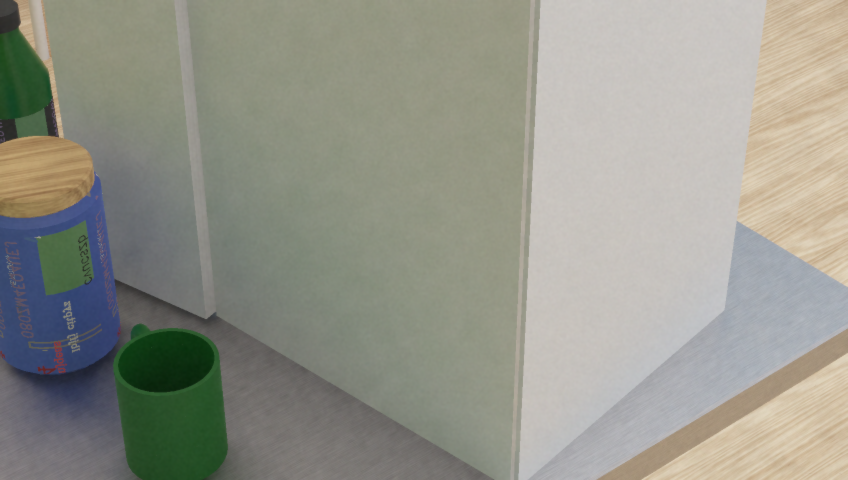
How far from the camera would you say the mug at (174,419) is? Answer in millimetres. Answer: I'd say 991 mm.
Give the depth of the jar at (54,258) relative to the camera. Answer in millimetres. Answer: Depth: 1050 mm.
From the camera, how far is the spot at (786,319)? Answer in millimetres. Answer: It's about 1160 mm away.
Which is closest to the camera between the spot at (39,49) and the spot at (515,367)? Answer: It's the spot at (515,367).
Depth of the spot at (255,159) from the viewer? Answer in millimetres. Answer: The camera is 1045 mm from the spot at (255,159).
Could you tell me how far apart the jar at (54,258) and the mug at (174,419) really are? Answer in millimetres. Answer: Around 143 mm.
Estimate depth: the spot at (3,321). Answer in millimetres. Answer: About 1087 mm.
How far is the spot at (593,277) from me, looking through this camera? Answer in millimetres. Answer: The depth is 989 mm.
